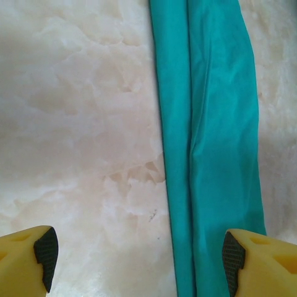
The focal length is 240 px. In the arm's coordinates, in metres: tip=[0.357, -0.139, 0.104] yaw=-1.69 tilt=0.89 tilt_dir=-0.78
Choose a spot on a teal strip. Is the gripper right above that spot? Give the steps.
Teal strip: at (216, 142)
Going straight down, the gripper lands at: (59, 222)
Gap right in the image ≈ 0.166 m
Gap up in the image ≈ 0.078 m
Image right, in the arm's axes = (cos(yaw), sin(yaw)) = (cos(-1.69), sin(-1.69)) = (-0.119, -0.993)
Image up, in the arm's axes = (-sin(yaw), cos(yaw)) = (0.993, -0.119)
Move = gap right × image right + gap up × image up = 0.166 × (-0.119, -0.993) + 0.078 × (0.993, -0.119) = (0.058, -0.174) m
Target = tip + move = (0.357, -0.139) + (0.058, -0.174) = (0.415, -0.313) m
Distance to move = √(0.058² + (-0.174)²) = 0.183 m
Lined up (within 0.02 m)? 0.183 ≥ 0.02, so no
